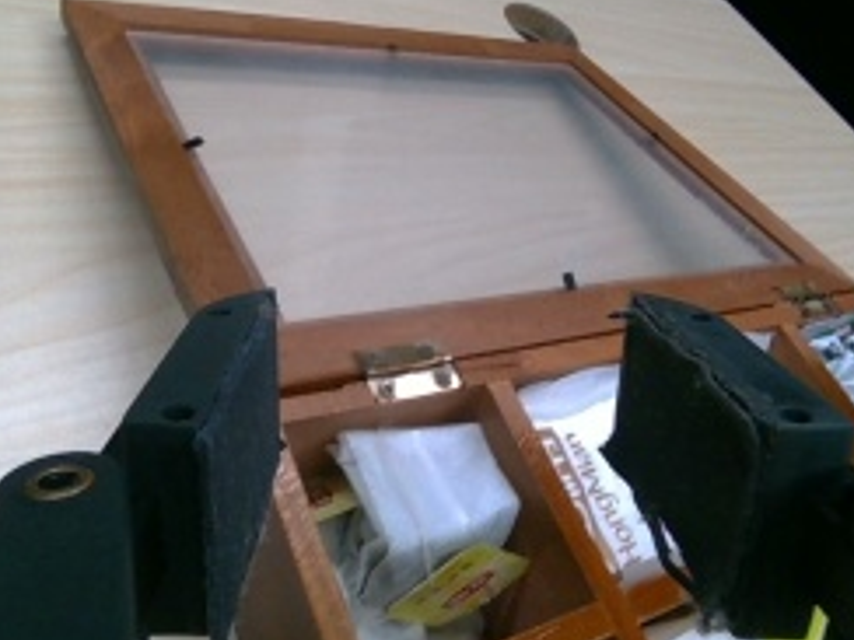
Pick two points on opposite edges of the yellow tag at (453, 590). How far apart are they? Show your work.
Actual size ~ 2.7 cm
Edges: (414, 621), (509, 549)
Apparent size = sqrt((509 - 414)**2 + (621 - 549)**2) = 119 px
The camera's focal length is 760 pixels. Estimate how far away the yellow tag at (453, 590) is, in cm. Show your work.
Distance from the camera = focal length * actual size / apparent size = 760 * 2.7 / 119 = 17.2 cm
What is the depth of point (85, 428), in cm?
19.7
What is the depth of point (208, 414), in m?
0.075
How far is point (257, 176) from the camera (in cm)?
26.4
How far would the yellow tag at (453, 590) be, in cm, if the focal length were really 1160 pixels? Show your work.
Distance from the camera = focal length * actual size / apparent size = 1160 * 2.7 / 119 = 26.3 cm
